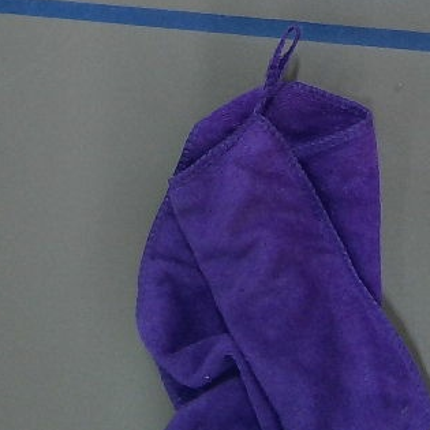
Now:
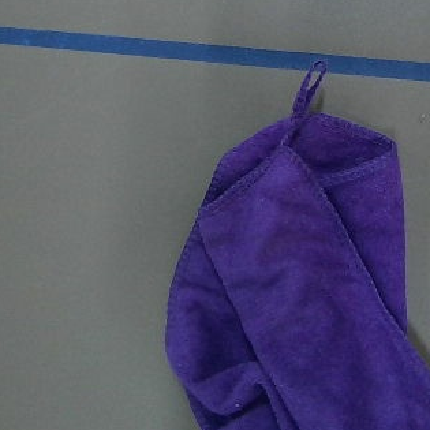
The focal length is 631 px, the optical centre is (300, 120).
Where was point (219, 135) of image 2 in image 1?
[191, 104]
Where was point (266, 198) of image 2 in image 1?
[239, 167]
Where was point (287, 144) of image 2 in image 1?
[260, 112]
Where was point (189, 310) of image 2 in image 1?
[160, 282]
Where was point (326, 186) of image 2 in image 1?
[300, 155]
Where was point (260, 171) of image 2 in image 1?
[232, 139]
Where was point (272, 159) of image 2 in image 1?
[245, 127]
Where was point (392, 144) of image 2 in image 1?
[367, 112]
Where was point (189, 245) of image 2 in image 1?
[160, 215]
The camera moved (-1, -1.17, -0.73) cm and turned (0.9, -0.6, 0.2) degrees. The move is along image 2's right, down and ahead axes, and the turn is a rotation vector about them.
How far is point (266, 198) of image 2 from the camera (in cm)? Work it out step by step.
Same point in image 1: (239, 167)
Lens distortion: small
Without the rotation = (239, 167) rotated by (-0.9, 0.6, -0.2) degrees = (246, 177)
Parallax in y = 177 - 198 = -21 px
Pixels from centre = 177 - 120 = 57 px
Depth = (focal length × move down - pixels from centre × move ahead) / parallax = (631 × (-1.17) - 57 × (-0.73)) / (-21) = (-738.27 - (-41.61)) / (-21) = -696.66 / (-21) = 33.2 cm
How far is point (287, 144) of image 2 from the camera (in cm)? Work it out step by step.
Same point in image 1: (260, 112)
Lens distortion: small
Without the rotation = (260, 112) rotated by (-0.9, 0.6, -0.2) degrees = (267, 122)
Parallax in y = 122 - 144 = -22 px
Pixels from centre = 122 - 120 = 2 px
Depth = (focal length × move down - pixels from centre × move ahead) / parallax = (631 × (-1.17) - 2 × (-0.73)) / (-22) = (-738.27 - (-1.46)) / (-22) = -736.81 / (-22) = 33.5 cm
